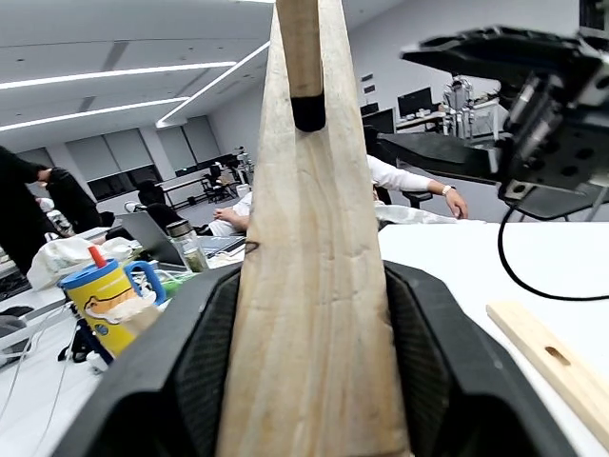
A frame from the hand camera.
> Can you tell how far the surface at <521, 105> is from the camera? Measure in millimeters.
151 mm
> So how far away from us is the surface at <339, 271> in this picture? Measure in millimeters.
82 mm
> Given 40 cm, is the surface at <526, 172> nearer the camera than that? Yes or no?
Yes
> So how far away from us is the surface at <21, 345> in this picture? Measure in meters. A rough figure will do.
0.74 m
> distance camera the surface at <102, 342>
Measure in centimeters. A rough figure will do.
50 cm
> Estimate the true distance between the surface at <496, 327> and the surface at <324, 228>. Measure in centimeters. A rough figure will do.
39 cm
